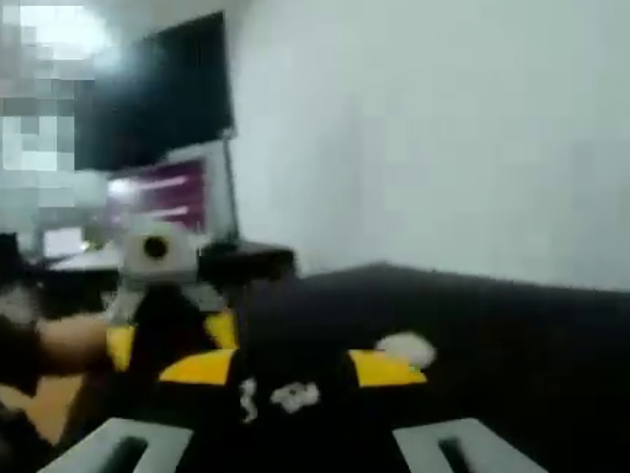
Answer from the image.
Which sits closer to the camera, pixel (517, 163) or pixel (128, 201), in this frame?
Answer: Pixel (517, 163).
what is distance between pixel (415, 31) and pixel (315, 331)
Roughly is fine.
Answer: 699 millimetres.
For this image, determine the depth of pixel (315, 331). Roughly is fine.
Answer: 426 millimetres.
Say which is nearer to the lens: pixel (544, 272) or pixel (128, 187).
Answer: Pixel (544, 272).
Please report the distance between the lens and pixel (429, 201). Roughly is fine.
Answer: 697 millimetres.
